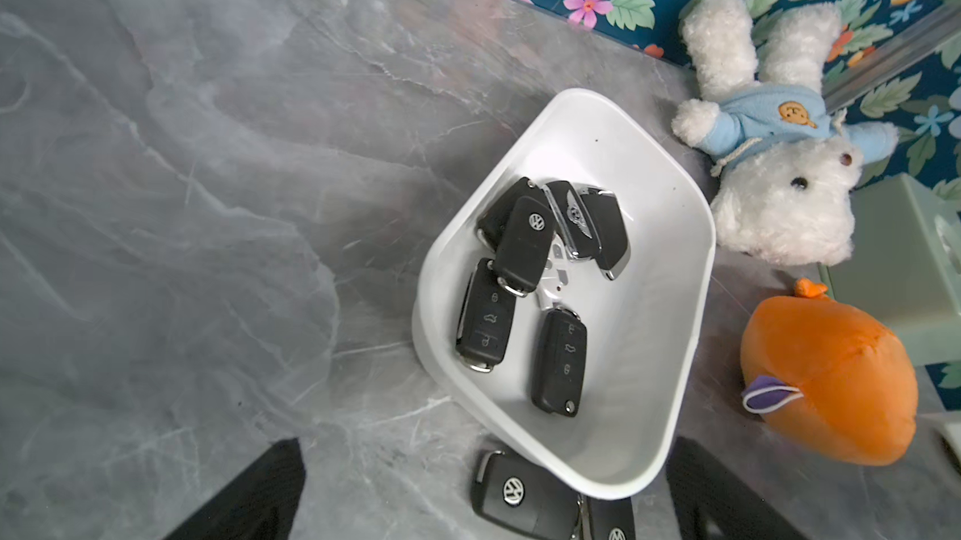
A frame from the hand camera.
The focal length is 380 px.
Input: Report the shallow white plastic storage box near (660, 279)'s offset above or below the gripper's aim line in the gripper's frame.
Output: down 3.0 in
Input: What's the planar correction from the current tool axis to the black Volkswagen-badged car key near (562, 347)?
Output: right 1.8 in, down 3.4 in
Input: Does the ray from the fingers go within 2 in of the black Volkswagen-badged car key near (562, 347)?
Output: no
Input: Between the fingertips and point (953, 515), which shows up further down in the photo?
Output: point (953, 515)
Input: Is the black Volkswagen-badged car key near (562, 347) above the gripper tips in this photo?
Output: yes
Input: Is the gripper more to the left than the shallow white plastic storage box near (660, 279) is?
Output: yes
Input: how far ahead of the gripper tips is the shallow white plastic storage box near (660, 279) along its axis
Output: 8.0 in
